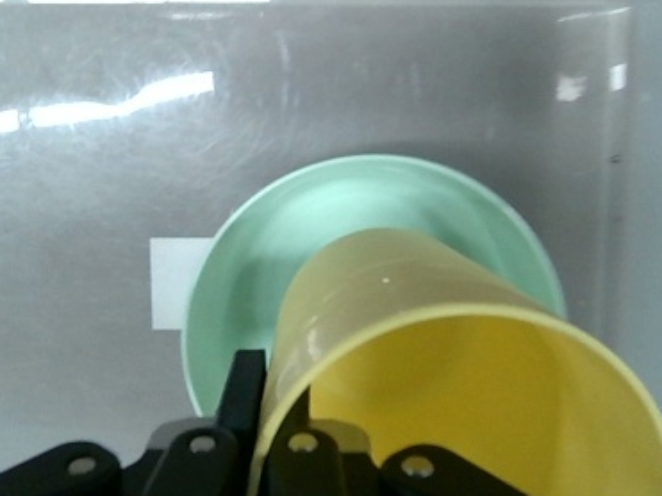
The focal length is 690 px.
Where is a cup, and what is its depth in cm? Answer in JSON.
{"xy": [436, 359], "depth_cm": 22.6}
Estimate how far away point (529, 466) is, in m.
0.180
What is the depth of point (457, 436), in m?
0.204
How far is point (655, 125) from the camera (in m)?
0.239
